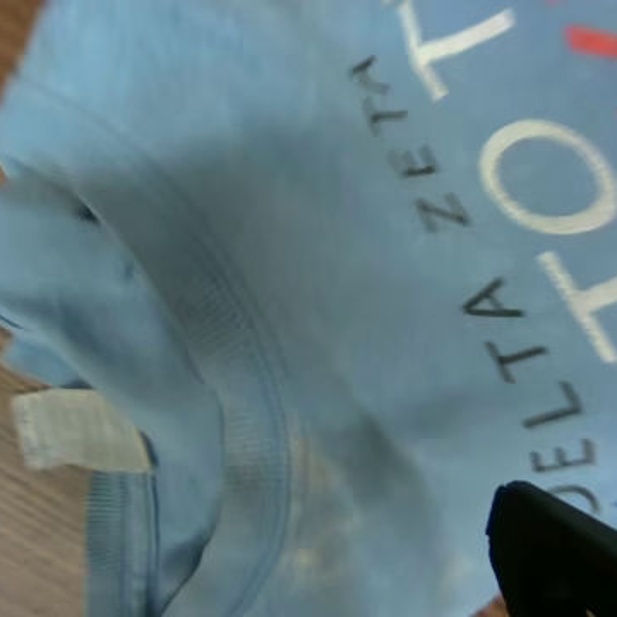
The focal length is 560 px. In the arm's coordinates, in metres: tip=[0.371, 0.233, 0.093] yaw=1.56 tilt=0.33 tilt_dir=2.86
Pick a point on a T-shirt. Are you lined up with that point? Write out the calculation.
T-shirt: at (367, 228)
Spot straight below the gripper: (213, 382)
Error right in the image: about 0.052 m
Error up in the image: about 0.052 m
Image right, in the arm's axes = (cos(yaw), sin(yaw)) = (cos(1.56), sin(1.56)) = (0.011, 1.000)
Image up, in the arm's axes = (-sin(yaw), cos(yaw)) = (-1.000, 0.011)
Move = error right * image right + error up * image up = 0.052 * (0.011, 1.000) + 0.052 * (-1.000, 0.011) = (-0.051, 0.053) m
Target = tip + move = (0.371, 0.233) + (-0.051, 0.053) = (0.320, 0.286) m
Distance to move = sqrt((-0.051)^2 + 0.053^2) = 0.074 m
Lined up (within 0.02 m)? 0.074 >= 0.02, so no
